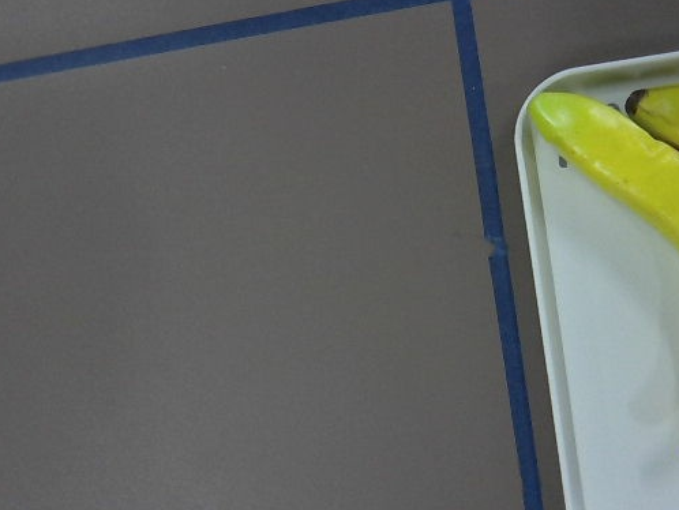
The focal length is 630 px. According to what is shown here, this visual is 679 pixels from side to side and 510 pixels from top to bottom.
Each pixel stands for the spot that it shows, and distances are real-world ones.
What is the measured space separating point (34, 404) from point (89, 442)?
39 mm

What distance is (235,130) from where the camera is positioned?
0.344 metres

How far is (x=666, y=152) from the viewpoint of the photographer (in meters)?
0.285

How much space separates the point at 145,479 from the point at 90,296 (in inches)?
4.29

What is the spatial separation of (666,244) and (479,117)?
0.115m

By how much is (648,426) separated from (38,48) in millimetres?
388

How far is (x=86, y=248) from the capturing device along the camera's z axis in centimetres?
36.2

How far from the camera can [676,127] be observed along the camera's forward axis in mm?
285

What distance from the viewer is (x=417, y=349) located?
0.343m

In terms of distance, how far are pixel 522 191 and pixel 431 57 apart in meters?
0.085

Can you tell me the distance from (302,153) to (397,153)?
5.1 cm

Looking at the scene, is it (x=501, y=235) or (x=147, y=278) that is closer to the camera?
(x=501, y=235)

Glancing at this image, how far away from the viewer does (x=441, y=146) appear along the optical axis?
0.331 metres

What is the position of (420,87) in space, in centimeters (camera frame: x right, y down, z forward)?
(4.3, -8.8, 32.9)

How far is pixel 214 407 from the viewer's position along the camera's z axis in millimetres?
361

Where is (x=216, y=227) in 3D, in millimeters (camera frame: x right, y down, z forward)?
(-68, -16, 351)

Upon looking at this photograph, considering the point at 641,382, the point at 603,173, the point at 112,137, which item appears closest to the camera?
the point at 603,173

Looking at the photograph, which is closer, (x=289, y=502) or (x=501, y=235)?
(x=501, y=235)

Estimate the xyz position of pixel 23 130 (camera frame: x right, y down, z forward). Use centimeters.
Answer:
(-17.8, -7.1, 36.0)

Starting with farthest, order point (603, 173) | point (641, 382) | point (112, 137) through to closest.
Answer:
1. point (112, 137)
2. point (641, 382)
3. point (603, 173)

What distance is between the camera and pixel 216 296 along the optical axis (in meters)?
0.355

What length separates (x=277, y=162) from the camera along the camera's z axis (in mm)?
343

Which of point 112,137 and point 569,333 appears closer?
point 569,333
